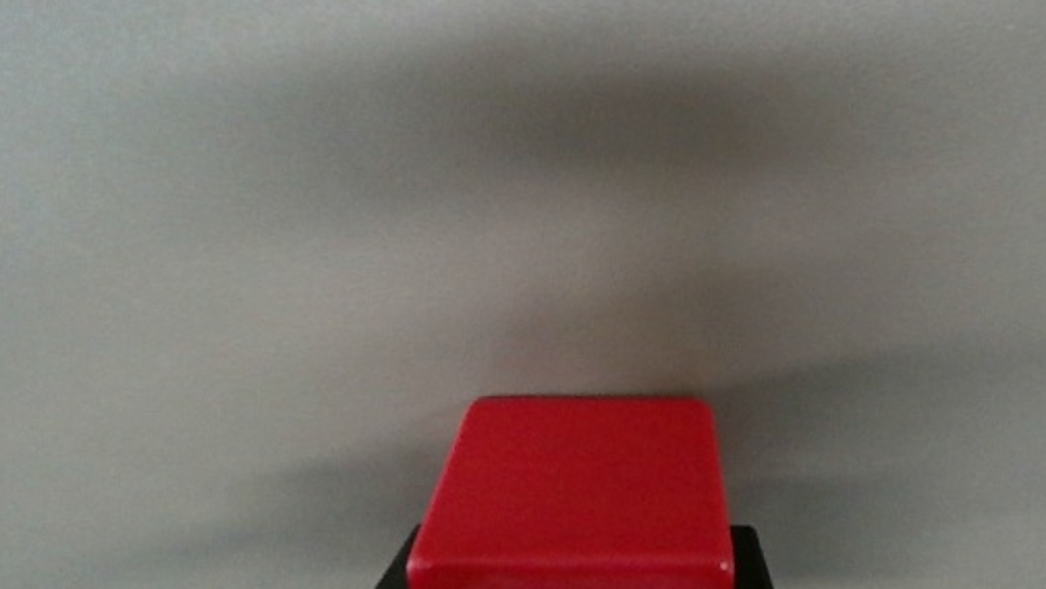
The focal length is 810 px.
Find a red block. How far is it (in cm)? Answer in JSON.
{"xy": [569, 575], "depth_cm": 12.3}
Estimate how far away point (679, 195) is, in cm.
15.3
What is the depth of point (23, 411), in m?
0.170
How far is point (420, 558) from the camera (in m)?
0.123
